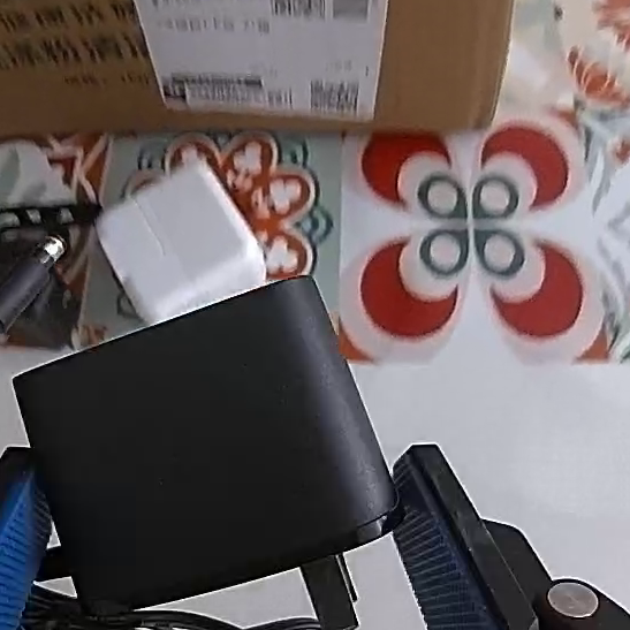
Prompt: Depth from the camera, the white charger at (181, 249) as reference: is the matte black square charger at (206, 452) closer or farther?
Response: Closer

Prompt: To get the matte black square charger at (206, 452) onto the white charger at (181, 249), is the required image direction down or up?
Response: Up

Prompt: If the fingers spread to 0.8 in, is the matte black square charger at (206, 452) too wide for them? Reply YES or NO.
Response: YES

